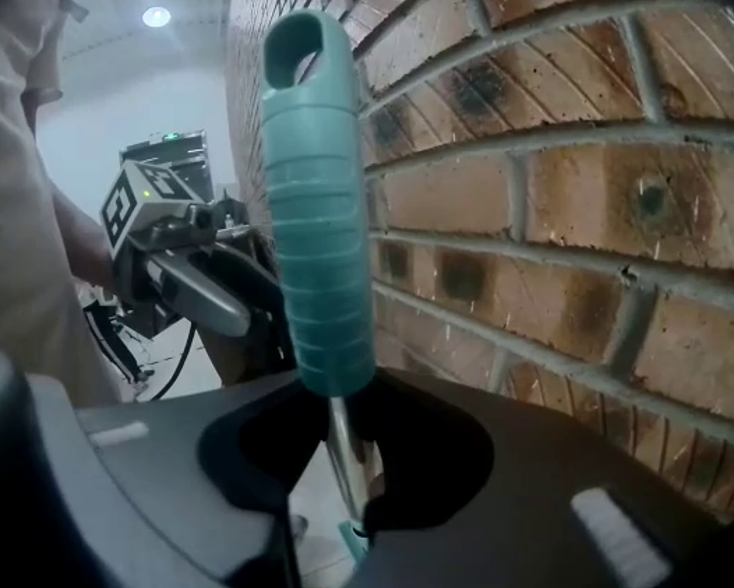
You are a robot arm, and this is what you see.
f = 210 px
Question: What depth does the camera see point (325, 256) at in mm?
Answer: 62

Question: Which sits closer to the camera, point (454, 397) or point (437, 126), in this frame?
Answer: point (454, 397)

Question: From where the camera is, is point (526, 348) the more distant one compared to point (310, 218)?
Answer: Yep

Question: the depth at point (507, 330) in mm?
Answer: 126

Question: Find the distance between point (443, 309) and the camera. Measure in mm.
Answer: 170

